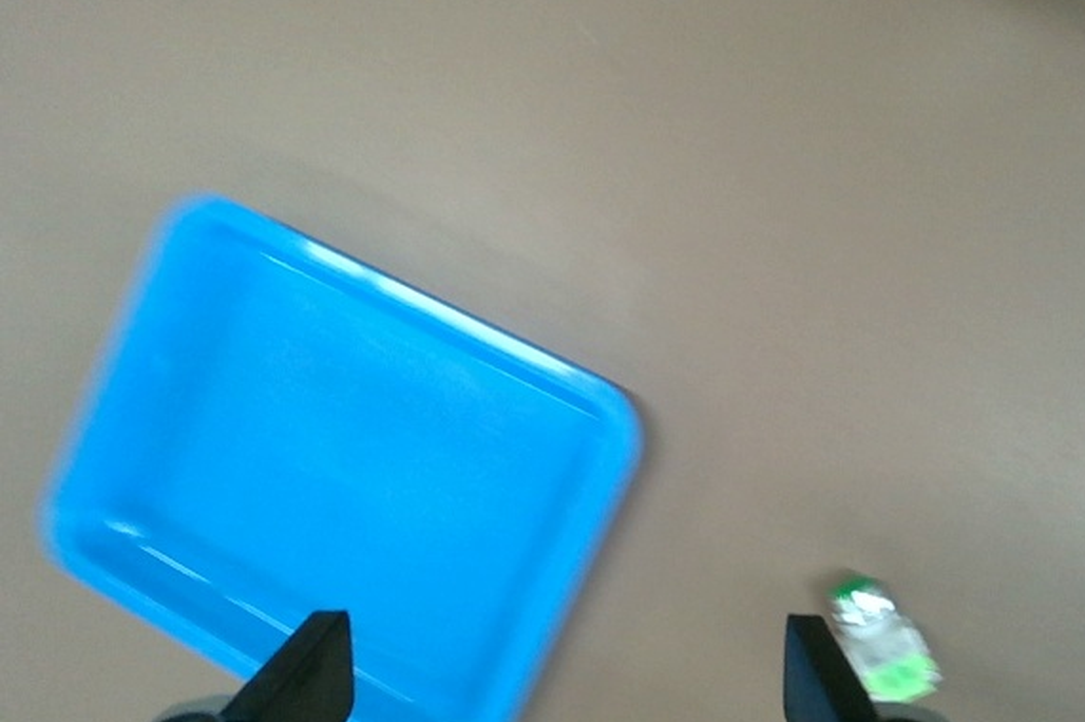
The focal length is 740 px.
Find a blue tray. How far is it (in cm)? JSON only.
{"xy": [306, 436], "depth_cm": 47.7}
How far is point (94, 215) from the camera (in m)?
0.502
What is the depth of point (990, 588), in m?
0.415
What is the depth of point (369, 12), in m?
0.474
